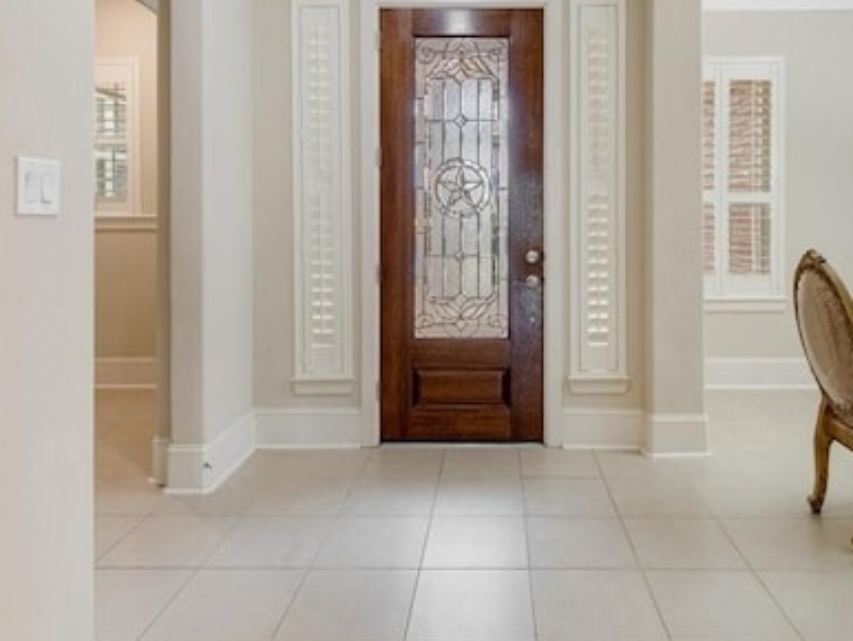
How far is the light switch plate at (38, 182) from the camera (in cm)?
152.1
